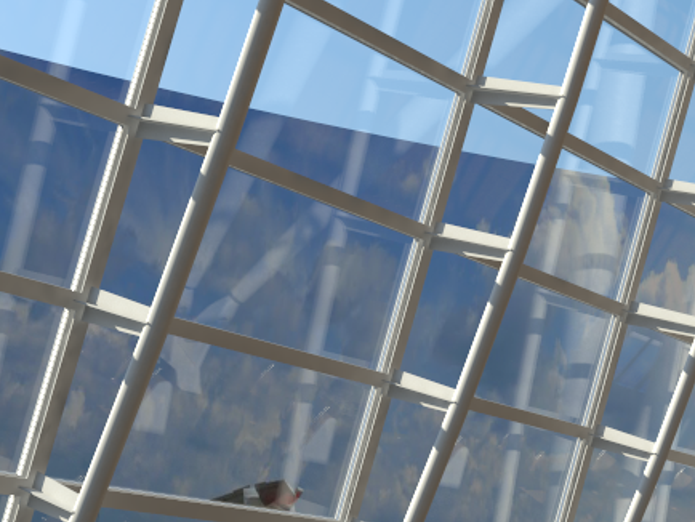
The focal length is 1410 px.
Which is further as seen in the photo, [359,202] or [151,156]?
[359,202]

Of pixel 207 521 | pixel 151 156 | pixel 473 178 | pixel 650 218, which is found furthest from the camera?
pixel 650 218

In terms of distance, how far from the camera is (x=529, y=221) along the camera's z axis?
31.7 ft

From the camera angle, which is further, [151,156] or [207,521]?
[207,521]

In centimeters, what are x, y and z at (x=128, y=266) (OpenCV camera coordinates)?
(-131, 4, 861)

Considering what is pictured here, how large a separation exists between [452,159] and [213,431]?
8.82ft

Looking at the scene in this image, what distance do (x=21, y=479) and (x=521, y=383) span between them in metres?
4.59

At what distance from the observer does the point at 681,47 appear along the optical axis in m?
12.2

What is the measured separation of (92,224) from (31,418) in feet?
3.86

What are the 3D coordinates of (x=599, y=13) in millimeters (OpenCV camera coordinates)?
(1741, -1705, 9699)

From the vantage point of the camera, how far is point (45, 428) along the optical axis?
8295 millimetres

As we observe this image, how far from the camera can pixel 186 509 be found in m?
9.11

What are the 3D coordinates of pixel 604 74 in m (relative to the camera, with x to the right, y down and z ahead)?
(2.12, -1.53, 11.54)

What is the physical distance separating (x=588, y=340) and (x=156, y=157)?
481 cm

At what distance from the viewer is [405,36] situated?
9.92 metres

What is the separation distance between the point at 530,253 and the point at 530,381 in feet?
3.56

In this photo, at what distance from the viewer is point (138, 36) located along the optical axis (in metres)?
8.42

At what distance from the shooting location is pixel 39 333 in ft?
27.1

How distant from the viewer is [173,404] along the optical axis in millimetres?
9006

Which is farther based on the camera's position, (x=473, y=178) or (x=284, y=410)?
(x=473, y=178)

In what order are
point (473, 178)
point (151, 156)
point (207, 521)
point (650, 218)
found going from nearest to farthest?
point (151, 156) → point (207, 521) → point (473, 178) → point (650, 218)

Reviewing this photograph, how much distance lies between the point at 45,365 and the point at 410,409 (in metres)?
3.18

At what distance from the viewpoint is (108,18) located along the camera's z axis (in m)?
8.26
